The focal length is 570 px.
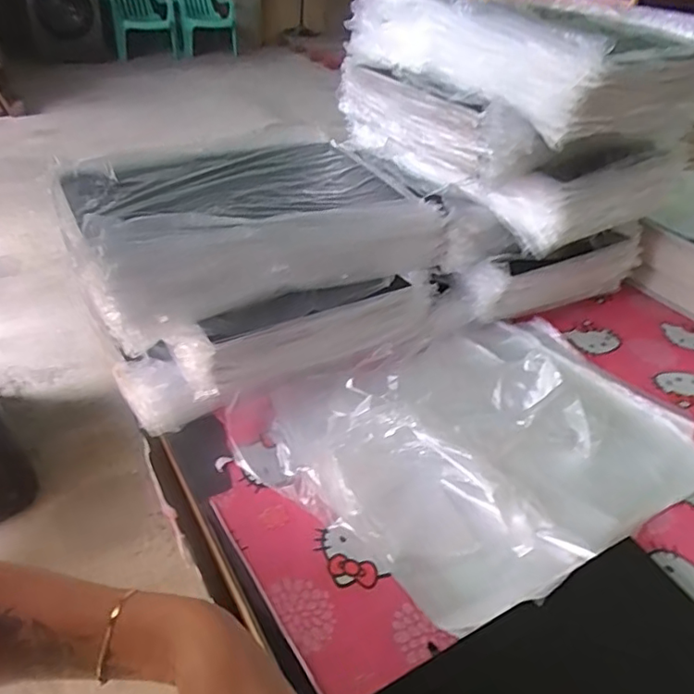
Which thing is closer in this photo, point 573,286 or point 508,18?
point 508,18

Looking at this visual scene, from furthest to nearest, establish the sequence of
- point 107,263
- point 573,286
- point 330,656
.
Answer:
1. point 573,286
2. point 107,263
3. point 330,656

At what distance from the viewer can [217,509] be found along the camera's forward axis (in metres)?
0.56

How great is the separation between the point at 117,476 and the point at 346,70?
133.9 cm

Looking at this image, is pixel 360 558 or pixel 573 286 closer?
pixel 360 558

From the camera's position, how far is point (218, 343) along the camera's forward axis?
1.862ft

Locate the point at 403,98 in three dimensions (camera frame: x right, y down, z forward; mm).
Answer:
(72, -316, 723)

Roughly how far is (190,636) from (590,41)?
639mm

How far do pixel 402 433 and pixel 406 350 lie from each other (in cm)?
17.4

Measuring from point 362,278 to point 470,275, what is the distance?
0.560 feet

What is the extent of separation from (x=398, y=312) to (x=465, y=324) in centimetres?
14.5

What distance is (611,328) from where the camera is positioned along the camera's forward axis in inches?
35.23

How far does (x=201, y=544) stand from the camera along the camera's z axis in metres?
0.55

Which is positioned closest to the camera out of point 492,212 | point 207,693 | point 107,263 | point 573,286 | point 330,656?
point 207,693

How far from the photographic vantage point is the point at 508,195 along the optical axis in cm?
70.5

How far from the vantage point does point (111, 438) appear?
1.90 meters

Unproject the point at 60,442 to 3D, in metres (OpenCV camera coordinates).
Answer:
(-0.933, 0.312, 1.853)

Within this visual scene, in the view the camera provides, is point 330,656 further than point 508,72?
No

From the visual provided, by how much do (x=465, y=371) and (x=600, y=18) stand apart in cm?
57.9

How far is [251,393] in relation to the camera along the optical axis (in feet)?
2.20

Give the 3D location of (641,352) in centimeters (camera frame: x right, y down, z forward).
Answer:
(44.2, 0.8, 85.3)

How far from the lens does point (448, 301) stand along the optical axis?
78.8cm

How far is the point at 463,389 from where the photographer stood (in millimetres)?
668
